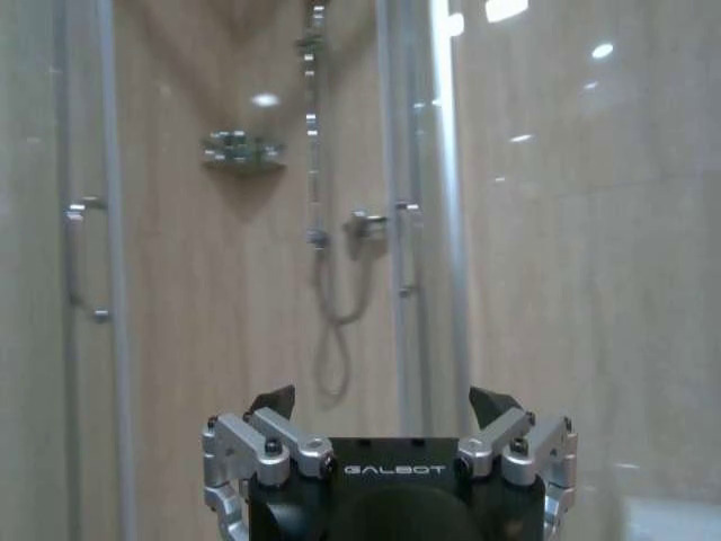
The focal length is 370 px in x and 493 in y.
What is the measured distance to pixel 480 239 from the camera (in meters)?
1.022

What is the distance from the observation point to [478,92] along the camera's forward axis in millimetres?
1018

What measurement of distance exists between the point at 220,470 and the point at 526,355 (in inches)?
37.70

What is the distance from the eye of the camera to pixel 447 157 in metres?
1.037

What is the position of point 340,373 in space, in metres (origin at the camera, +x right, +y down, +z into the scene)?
(-0.083, 0.242, 1.213)

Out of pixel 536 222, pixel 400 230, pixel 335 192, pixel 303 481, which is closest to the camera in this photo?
pixel 303 481

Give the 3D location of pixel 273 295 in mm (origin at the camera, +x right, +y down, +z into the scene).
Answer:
(-341, 54, 1345)

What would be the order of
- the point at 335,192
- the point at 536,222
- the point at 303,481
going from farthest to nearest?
the point at 335,192
the point at 536,222
the point at 303,481

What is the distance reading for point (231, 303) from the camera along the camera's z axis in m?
1.324

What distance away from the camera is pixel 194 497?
114.8 cm

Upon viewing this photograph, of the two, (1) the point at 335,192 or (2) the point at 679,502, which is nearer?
(2) the point at 679,502

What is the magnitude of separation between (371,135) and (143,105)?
0.681 m

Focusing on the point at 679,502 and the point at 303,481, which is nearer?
the point at 303,481

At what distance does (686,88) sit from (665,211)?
204mm

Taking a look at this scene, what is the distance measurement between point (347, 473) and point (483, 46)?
1.081 metres

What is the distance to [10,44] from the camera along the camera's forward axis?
79.8cm

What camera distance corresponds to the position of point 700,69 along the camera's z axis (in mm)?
796

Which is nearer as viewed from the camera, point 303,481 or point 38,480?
point 303,481

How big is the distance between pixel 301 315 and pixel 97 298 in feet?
2.434

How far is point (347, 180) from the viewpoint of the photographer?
3.972ft

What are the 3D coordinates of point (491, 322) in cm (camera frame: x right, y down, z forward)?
(34.8, 9.7, 101.2)

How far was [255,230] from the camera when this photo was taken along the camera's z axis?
1.388 m

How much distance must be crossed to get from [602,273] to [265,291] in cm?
106.3
